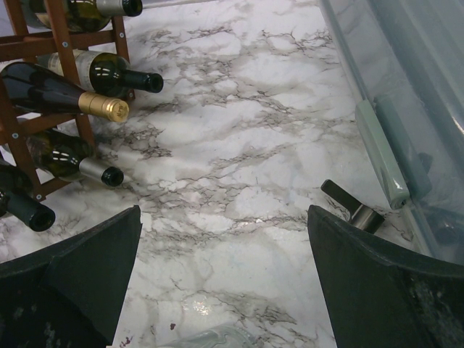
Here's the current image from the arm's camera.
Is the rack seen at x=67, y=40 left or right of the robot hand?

In the photo, the rack seen at x=67, y=40 is found to the left of the gripper.

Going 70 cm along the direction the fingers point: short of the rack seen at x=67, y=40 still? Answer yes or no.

No.

